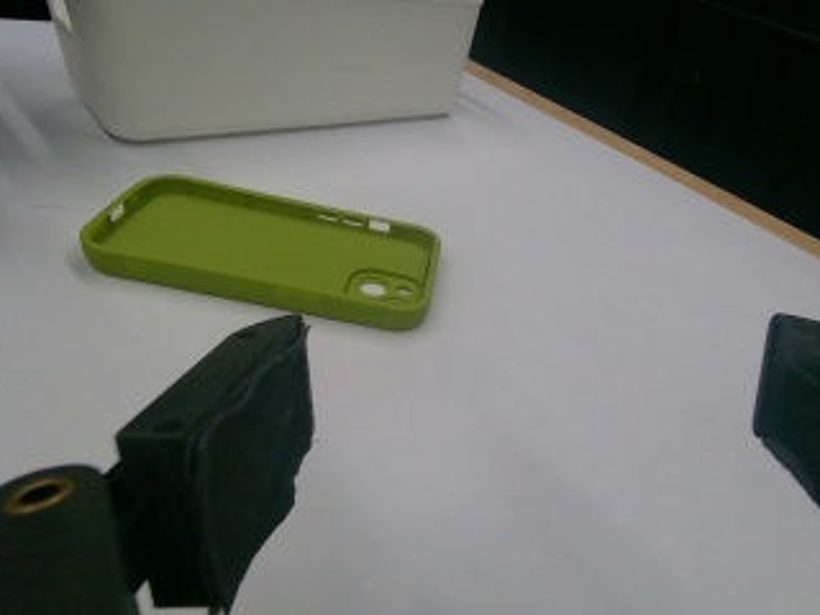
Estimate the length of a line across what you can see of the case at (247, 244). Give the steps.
True span ≈ 15.6 cm
Endpoints: (95, 215), (432, 281)
Span in pixels = √((432 − 95)² + (281 − 215)²) = 343 px
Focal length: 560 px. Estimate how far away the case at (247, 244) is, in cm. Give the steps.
Depth = focal length × true span ÷ span in pixels = 560 × 15.6 ÷ 343 = 25.5 cm
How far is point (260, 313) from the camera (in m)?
0.241
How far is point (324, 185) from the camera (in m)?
0.340
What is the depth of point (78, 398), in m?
0.188
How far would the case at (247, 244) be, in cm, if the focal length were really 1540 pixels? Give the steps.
Depth = focal length × true span ÷ span in pixels = 1540 × 15.6 ÷ 343 = 70.0 cm
